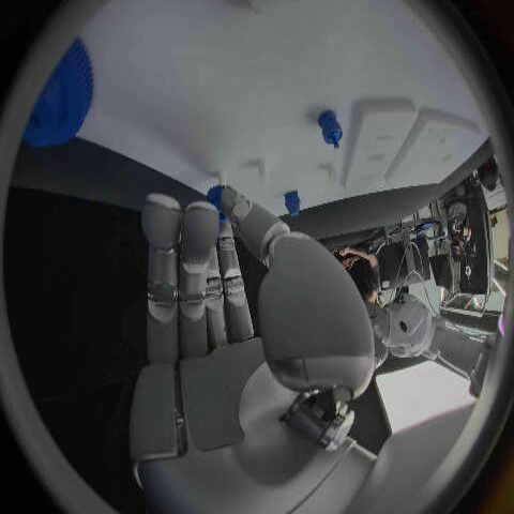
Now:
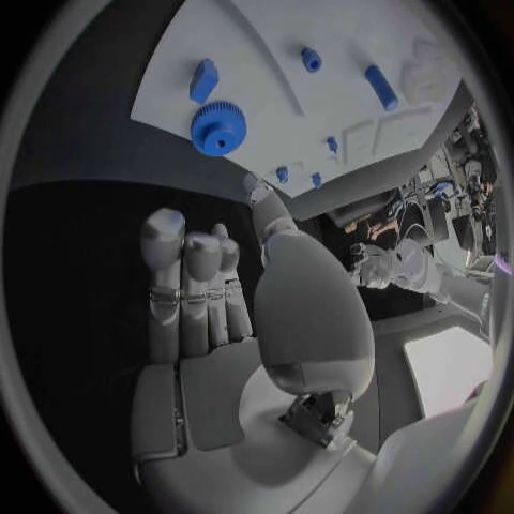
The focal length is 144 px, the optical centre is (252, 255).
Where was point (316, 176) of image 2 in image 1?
[292, 196]
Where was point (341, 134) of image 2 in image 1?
[350, 111]
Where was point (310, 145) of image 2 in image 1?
[279, 121]
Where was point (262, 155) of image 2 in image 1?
[169, 136]
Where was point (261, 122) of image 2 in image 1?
[129, 39]
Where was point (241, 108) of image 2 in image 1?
out of view
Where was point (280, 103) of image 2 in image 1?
out of view
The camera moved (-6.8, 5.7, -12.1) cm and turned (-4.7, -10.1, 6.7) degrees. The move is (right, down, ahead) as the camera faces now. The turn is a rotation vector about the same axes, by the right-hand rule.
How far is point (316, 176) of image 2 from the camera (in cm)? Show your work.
Match in image 1: (292, 196)
Lens distortion: too large to triangulate
Depth ≈ 28.4 cm
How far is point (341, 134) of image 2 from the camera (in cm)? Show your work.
Match in image 1: (350, 111)
Lens distortion: too large to triangulate
Depth ≈ 17.0 cm
